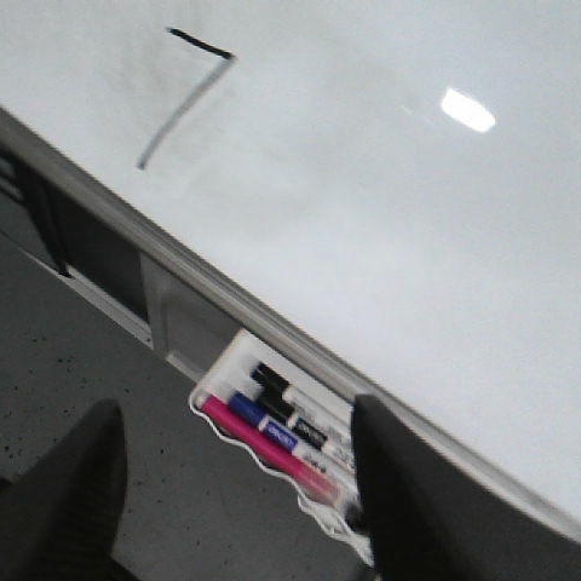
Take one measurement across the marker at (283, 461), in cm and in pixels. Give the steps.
Physical size ≈ 13.1 cm
Edge pixels: (198, 398), (337, 501)
Size in the image = √((337 - 198)² + (501 - 398)²) = 173 px
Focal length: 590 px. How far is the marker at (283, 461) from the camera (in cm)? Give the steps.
Distance = focal length × physical size / size in the image = 590 × 13.1 / 173 = 44.7 cm
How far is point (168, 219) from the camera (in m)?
0.344
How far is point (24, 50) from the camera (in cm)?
35.0
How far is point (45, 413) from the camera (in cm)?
110.9
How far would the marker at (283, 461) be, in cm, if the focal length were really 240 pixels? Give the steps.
Distance = focal length × physical size / size in the image = 240 × 13.1 / 173 = 18.2 cm
